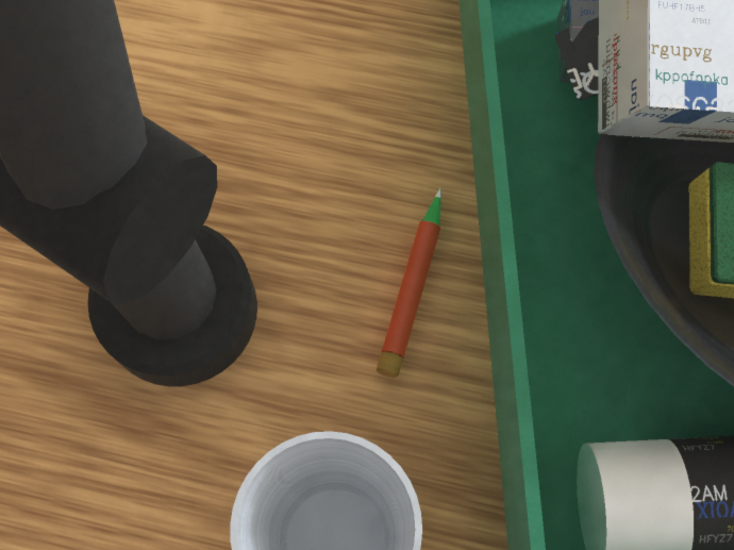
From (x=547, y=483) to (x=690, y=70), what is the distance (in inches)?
8.58

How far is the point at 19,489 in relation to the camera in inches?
19.79

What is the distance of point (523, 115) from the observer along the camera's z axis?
56.6 centimetres

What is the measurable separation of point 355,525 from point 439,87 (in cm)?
26.1

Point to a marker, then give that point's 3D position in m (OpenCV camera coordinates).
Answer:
(411, 292), at (0.024, 0.009, 0.522)

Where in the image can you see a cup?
[326, 526]

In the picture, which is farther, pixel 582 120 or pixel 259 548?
pixel 582 120

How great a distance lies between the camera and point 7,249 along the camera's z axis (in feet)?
1.79

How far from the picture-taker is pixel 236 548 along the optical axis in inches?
15.62

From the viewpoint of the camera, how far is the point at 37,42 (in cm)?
25.6

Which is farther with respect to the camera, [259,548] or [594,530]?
[594,530]

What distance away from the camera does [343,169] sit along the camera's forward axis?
0.56 m

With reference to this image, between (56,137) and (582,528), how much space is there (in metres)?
0.33

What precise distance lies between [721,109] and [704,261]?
72 millimetres

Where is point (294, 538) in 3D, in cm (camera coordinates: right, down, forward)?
(-3.8, 13.6, 48.9)

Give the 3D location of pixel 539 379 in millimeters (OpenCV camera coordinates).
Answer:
(94, 56, 515)

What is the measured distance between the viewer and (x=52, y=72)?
269 millimetres

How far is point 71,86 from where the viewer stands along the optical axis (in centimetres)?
27.7
